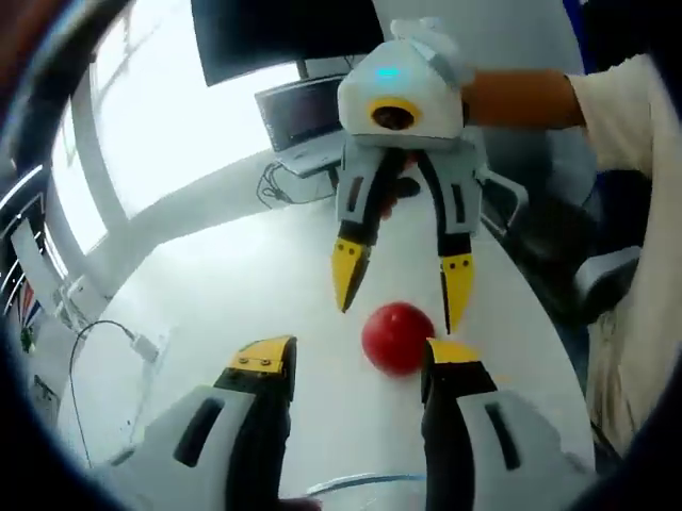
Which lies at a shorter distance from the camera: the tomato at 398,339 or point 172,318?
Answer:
tomato at 398,339
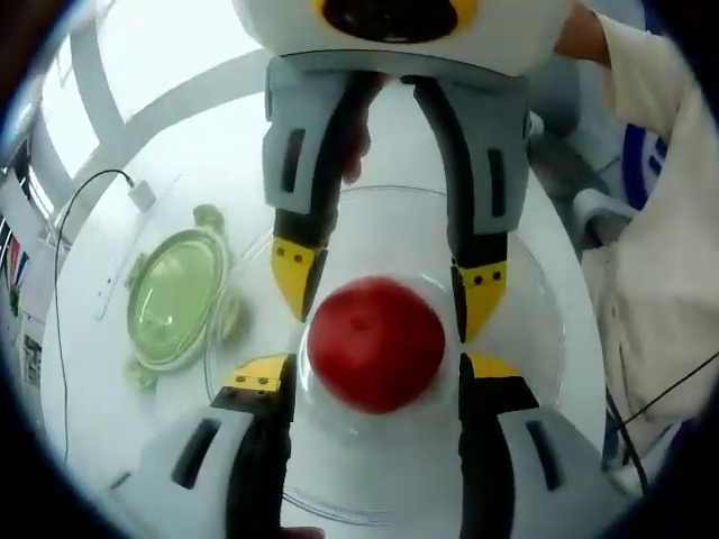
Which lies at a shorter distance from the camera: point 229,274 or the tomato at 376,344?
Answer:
tomato at 376,344
